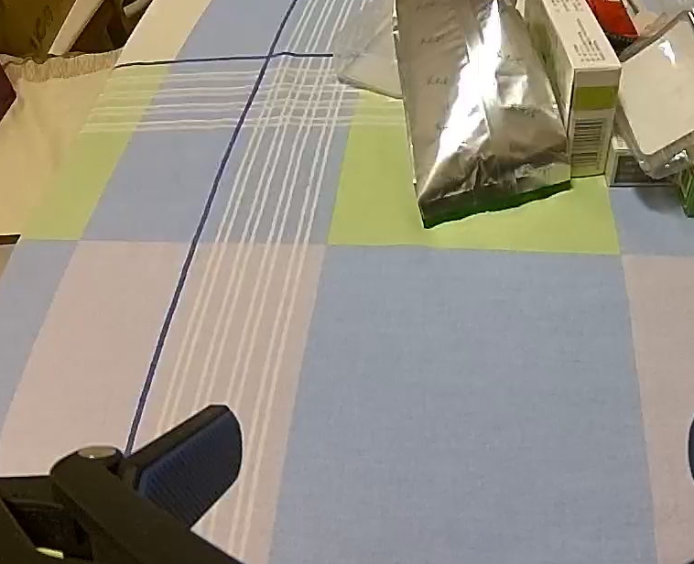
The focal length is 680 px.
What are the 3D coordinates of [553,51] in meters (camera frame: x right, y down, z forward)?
(0.107, -0.123, 0.336)

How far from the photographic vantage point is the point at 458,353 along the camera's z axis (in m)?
0.297

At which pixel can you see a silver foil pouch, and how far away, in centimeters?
(480, 86), 33.8 centimeters

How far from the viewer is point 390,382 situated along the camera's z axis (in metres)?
0.293

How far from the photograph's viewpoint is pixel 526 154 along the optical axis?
1.096ft

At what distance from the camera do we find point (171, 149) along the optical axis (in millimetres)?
413

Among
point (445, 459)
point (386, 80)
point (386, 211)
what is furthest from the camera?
point (386, 80)

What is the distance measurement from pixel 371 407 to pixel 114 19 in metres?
1.400

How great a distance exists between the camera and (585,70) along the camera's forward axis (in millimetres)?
301

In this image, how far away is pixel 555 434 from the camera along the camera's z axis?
10.46 inches

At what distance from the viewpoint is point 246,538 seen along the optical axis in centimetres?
25.8

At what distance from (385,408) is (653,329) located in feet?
0.413

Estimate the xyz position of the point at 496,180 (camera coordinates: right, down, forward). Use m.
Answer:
(0.075, -0.051, 0.339)

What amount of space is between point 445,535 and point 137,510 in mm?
187

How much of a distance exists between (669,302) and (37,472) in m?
0.307

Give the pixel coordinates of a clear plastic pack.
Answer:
(690, 95)

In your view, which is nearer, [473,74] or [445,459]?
[445,459]

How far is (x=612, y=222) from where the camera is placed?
0.330 meters

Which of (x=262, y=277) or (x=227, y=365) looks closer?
(x=227, y=365)
